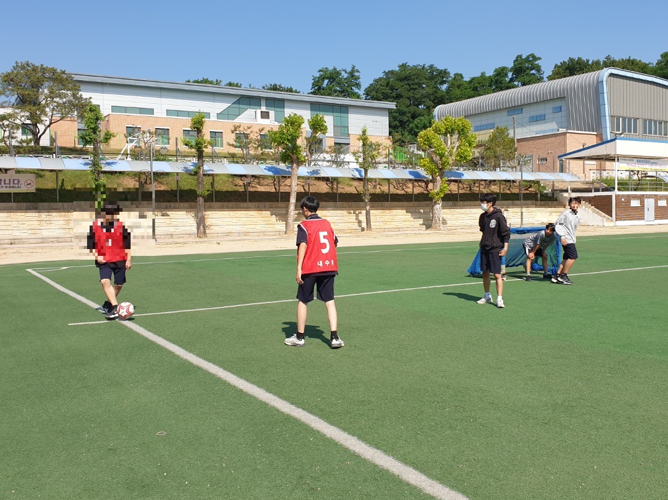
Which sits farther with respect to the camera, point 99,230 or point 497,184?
point 497,184

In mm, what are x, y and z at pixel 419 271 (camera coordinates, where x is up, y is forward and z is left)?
(-559, 16240, -2286)

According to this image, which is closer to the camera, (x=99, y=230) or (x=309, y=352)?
(x=309, y=352)

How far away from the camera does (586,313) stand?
9.50 m

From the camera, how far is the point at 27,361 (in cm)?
723

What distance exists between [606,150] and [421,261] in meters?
28.4

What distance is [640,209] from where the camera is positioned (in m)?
44.6

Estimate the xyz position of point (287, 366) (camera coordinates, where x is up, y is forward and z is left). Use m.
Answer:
(-1.27, 6.75, 0.50)

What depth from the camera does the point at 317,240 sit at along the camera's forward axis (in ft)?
23.5

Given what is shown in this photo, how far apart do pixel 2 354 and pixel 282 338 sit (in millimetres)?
3343

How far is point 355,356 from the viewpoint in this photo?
717cm

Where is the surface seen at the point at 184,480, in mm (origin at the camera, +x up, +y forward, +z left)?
(-1489, 4073, 963)

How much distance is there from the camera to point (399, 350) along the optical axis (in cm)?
744

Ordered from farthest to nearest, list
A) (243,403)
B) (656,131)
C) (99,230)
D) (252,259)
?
1. (656,131)
2. (252,259)
3. (99,230)
4. (243,403)

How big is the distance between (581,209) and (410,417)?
144 feet

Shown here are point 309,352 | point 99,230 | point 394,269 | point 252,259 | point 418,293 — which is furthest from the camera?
point 252,259

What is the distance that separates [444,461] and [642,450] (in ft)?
4.71

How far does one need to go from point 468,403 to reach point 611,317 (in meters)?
4.83

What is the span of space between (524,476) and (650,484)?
30.2 inches

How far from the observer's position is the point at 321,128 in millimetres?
36776

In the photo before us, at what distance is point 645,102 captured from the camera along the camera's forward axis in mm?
60752

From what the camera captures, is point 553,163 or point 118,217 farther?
point 553,163

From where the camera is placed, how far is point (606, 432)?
464cm
